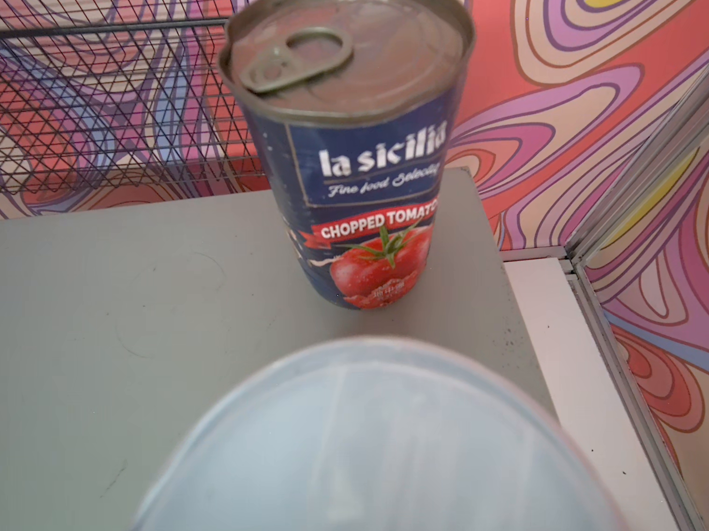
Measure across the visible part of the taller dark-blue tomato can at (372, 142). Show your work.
True size ~ 5.9 cm
Opposite edges: (244, 115), (445, 158)
Apparent size = sqrt((445 - 244)**2 + (158 - 115)**2) = 206 px
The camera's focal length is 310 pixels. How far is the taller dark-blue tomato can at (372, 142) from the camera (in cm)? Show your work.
Depth = focal length * true size / apparent size = 310 * 5.9 / 206 = 8.9 cm
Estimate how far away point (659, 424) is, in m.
0.474
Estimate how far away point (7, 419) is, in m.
0.148
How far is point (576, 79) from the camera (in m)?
0.356
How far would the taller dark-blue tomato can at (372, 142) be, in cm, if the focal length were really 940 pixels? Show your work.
Depth = focal length * true size / apparent size = 940 * 5.9 / 206 = 26.9 cm
